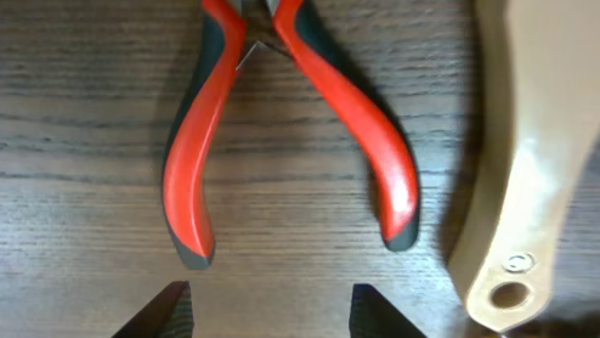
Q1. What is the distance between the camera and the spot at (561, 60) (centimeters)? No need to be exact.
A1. Approximately 9 cm.

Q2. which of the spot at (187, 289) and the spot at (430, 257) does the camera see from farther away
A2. The spot at (430, 257).

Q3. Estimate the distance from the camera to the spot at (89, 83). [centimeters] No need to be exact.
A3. Approximately 10 cm.

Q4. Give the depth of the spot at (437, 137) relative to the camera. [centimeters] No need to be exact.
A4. Approximately 12 cm.

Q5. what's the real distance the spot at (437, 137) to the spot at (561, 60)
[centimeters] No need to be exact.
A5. Approximately 4 cm.

